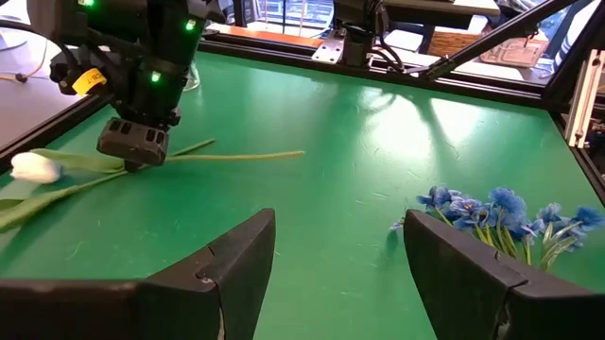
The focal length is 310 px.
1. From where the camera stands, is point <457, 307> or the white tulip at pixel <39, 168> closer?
point <457, 307>
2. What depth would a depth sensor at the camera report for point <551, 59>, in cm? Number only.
261.2
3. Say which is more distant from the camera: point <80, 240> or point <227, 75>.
point <227, 75>
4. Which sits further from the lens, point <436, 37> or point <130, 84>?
point <436, 37>
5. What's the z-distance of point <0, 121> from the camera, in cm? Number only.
184.3
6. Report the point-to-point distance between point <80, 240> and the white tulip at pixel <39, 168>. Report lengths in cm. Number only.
10.5
